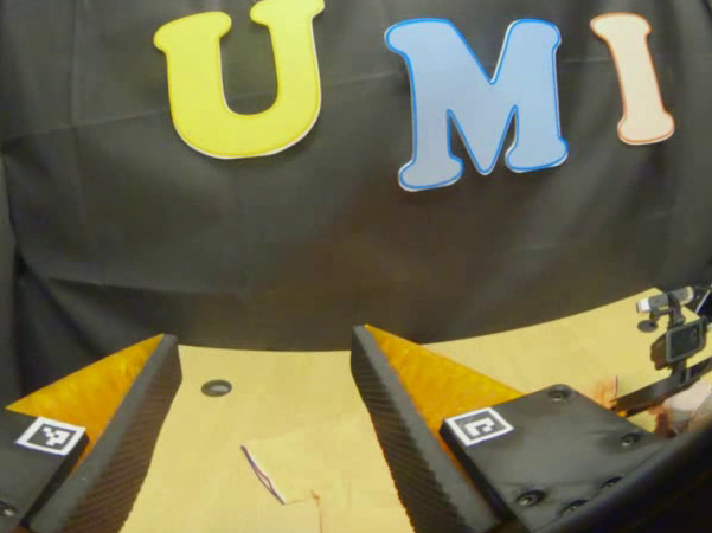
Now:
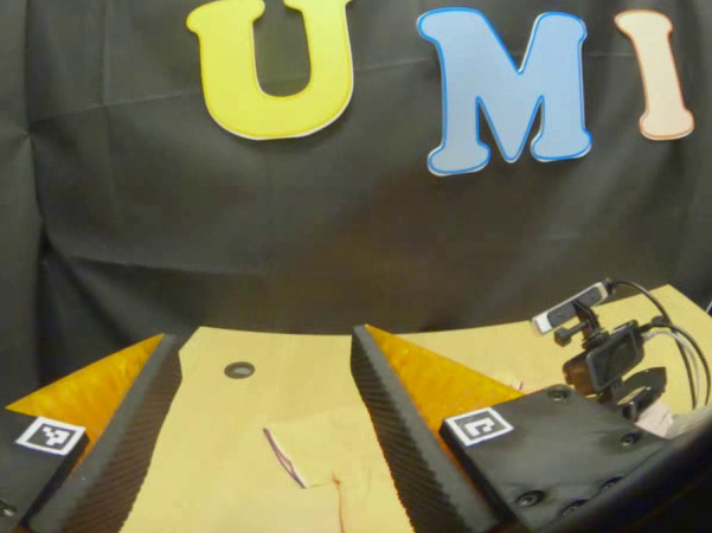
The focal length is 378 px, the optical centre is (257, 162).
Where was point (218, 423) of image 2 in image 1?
[197, 440]
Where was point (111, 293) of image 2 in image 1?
[88, 313]
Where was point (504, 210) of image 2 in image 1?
[479, 222]
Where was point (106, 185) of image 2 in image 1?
[77, 205]
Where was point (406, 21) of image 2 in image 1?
[375, 34]
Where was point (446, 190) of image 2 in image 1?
[418, 204]
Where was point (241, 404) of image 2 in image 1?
[218, 422]
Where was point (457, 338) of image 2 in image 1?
[437, 351]
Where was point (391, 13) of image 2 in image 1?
[359, 26]
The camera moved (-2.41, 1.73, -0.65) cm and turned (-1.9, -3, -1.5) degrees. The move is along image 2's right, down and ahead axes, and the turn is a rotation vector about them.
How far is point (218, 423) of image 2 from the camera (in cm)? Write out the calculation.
Same point in image 1: (197, 440)
Lens distortion: too large to triangulate
Depth by eye: about 48.2 cm
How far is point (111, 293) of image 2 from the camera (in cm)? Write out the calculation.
Same point in image 1: (88, 313)
Lens distortion: too large to triangulate
Depth by eye: about 87.5 cm
